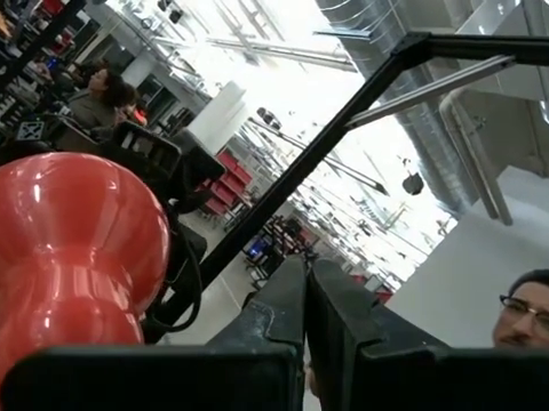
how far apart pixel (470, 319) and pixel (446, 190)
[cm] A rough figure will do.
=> 145
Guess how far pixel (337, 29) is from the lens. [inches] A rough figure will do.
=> 111
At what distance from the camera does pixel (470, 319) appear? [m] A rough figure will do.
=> 2.94
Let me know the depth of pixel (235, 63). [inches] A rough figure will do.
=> 203
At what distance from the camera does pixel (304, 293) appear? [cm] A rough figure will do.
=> 8
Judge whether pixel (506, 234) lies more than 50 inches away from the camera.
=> yes
